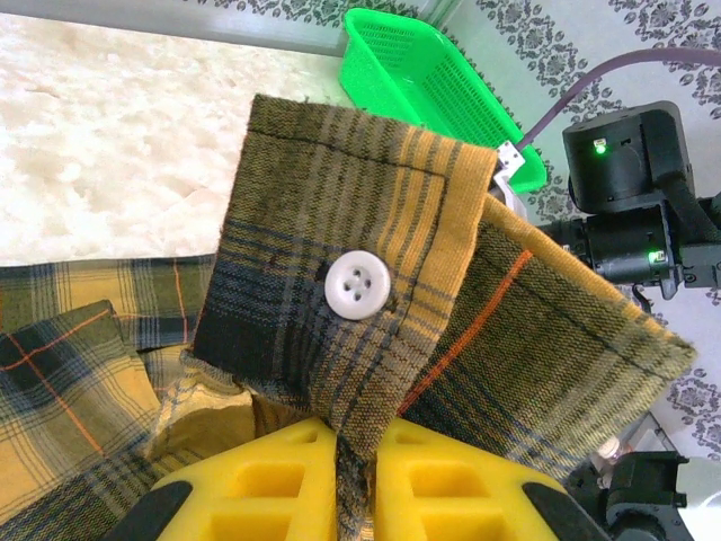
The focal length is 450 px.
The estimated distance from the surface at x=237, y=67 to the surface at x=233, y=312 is 633 millimetres.
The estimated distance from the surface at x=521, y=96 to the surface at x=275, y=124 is 783 millimetres.
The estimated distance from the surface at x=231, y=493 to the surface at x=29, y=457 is 297 millimetres.
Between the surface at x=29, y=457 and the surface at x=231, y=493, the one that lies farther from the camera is the surface at x=29, y=457.
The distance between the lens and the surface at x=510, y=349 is 78 millimetres.
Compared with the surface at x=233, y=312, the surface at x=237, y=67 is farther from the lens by 538 millimetres.
